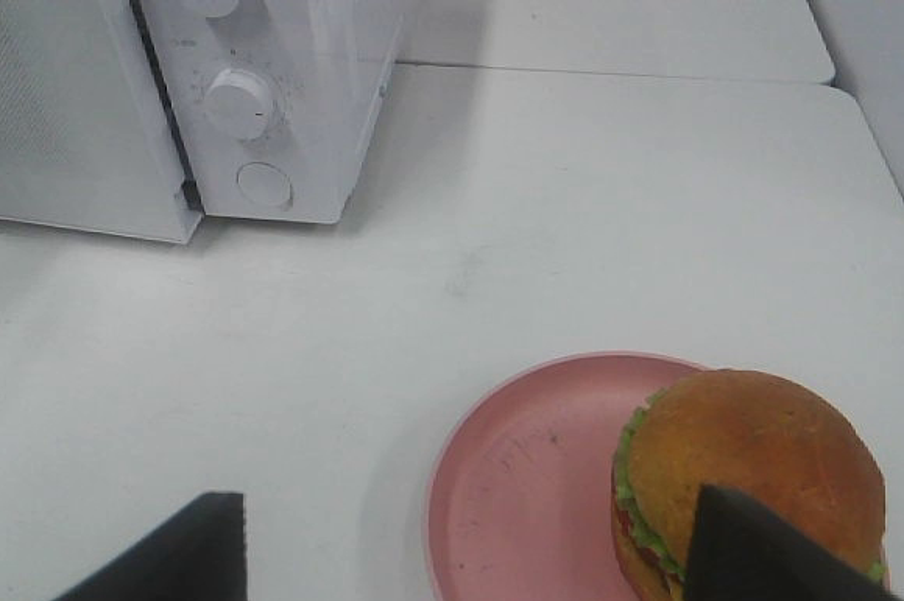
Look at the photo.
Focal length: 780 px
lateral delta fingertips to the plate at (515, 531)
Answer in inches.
1.1 right

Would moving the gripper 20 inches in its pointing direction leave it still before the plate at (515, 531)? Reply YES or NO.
NO

